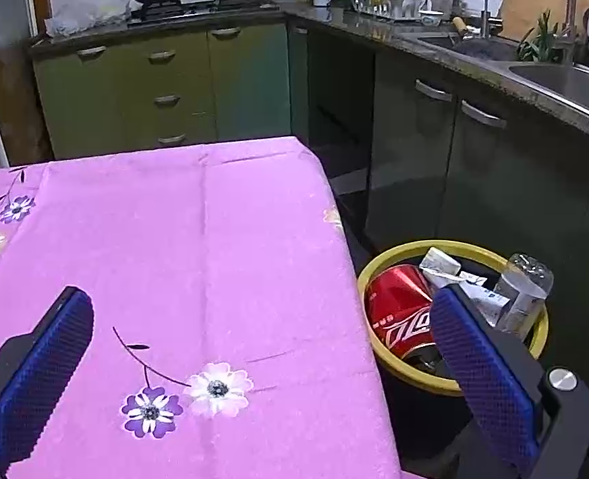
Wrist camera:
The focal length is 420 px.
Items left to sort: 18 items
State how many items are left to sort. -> 18 items
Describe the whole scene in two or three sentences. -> A table covered with a pink cloth printed with flowers fills much of the view, with two blue-padded gripper fingers at the sides. To its right is a yellow-rimmed bin holding a red can, a clear plastic container and some whitish scraps. Dark green kitchen cabinets with a dark countertop and a sink run along the back and right.
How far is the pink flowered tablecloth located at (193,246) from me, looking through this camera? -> 18.0 inches
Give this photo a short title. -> Kitchen table and bin
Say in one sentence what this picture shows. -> A gripper with blue-padded fingers is in a kitchen, beside a table with a pink flowered cloth and a yellow-rimmed bin holding a red can and other items.
